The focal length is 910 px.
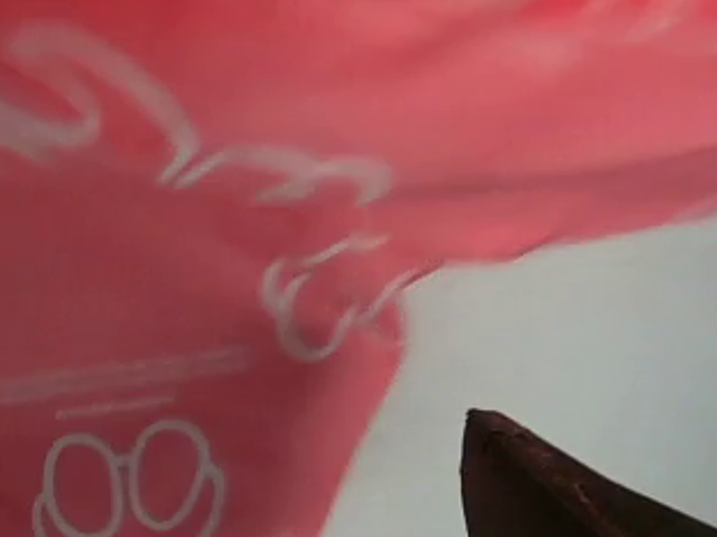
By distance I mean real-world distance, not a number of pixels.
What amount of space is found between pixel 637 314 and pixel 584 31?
0.096 m

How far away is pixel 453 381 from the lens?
24.6 cm

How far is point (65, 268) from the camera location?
0.153 meters

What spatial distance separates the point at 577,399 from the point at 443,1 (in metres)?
0.138

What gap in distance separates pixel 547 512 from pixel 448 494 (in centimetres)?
16.4

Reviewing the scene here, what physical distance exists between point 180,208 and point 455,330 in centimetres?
9.8

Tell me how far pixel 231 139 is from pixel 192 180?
1.0 cm

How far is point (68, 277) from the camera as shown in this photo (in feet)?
0.504

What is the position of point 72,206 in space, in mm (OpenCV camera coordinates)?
(-49, -11, 150)

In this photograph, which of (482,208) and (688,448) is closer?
(482,208)

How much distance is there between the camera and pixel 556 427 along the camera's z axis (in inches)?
10.74

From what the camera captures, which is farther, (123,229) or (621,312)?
(621,312)

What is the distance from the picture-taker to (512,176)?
0.203 m

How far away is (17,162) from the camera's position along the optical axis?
0.469ft

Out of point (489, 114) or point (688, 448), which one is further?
point (688, 448)

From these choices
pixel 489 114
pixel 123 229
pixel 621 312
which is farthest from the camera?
pixel 621 312

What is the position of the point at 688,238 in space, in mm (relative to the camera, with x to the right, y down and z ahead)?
(88, -8, 257)

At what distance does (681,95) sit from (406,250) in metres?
0.070

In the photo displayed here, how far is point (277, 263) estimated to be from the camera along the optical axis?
181mm

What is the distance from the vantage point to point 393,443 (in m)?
0.248

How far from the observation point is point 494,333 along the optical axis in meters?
0.244

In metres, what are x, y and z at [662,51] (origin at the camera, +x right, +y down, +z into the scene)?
(0.065, -0.046, 0.208)

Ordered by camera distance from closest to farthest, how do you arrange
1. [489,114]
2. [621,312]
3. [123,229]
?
1. [123,229]
2. [489,114]
3. [621,312]
